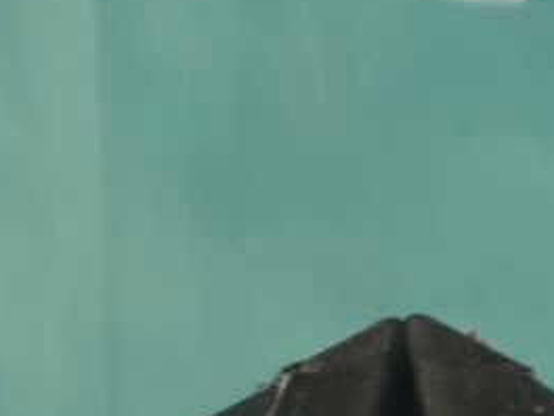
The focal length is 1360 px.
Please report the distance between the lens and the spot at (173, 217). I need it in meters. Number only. 0.383
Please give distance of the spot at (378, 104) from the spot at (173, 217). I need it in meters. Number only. 0.065
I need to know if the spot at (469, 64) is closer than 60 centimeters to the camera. Yep
